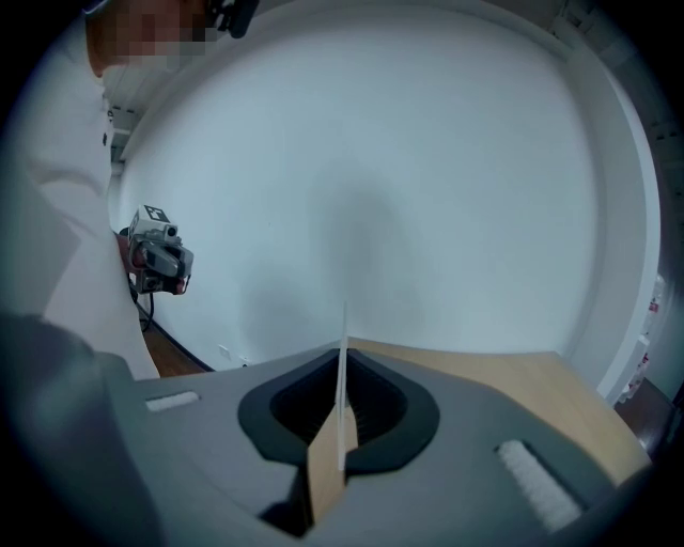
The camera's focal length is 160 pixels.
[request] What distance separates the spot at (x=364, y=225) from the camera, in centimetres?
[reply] 47.3 centimetres
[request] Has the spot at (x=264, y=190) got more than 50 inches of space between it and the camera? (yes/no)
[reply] no
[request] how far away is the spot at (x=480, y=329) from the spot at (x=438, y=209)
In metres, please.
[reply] 0.408 metres
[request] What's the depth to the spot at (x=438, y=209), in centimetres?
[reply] 40.5 centimetres
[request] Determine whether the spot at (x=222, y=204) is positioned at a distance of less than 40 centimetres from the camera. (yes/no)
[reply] no
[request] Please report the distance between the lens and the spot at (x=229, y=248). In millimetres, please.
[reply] 653 millimetres
